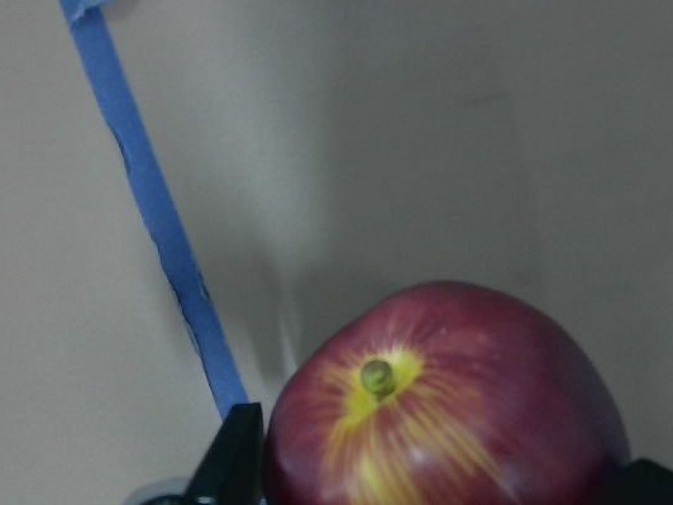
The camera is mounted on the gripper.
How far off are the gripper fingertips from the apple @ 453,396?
Around 5.1 centimeters to the apple @ 453,396.
